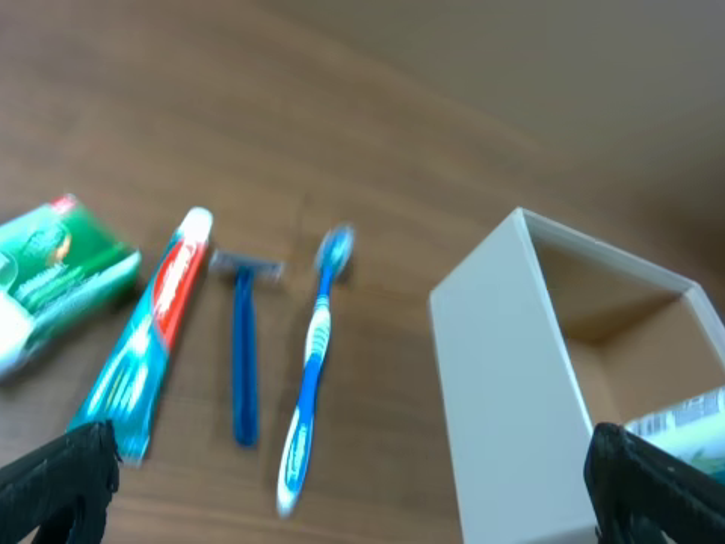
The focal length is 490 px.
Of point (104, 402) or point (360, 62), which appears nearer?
point (104, 402)

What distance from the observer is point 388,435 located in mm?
295

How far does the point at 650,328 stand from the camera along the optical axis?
15.95 inches

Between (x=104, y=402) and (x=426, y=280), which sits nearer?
(x=104, y=402)

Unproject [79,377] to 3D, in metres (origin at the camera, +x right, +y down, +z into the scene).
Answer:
(-0.136, 0.050, 0.231)

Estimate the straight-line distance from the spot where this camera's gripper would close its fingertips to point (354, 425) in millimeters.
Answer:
201

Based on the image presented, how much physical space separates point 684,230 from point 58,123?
2.696ft

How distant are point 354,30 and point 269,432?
48.8 cm

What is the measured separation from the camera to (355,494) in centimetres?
26.3

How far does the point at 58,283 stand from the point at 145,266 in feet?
0.20

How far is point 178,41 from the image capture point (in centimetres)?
42.9

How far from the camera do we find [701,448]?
0.906ft

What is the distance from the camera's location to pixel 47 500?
0.07 metres

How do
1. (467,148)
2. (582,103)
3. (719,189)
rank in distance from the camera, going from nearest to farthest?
(467,148) < (582,103) < (719,189)

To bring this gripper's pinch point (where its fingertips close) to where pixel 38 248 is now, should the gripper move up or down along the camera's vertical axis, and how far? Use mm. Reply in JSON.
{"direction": "up", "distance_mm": 45}

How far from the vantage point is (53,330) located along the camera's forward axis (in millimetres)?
227

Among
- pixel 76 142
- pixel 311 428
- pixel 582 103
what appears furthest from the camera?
pixel 582 103

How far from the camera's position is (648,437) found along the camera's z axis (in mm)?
311

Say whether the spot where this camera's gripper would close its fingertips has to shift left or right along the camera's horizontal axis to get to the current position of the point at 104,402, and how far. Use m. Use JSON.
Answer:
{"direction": "left", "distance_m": 0.115}

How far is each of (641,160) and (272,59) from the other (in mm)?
563

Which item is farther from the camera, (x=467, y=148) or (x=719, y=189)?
(x=719, y=189)

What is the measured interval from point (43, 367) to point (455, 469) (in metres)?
0.23

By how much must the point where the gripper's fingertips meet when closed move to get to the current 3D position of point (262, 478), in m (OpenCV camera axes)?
(-0.048, 0.070, 0.150)

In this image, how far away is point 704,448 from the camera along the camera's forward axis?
0.27 meters

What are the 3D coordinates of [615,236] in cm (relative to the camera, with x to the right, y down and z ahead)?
(31.8, -4.5, 61.9)

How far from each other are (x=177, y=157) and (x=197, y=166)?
0.01 metres

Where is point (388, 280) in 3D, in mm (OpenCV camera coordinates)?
(20, 6, 376)
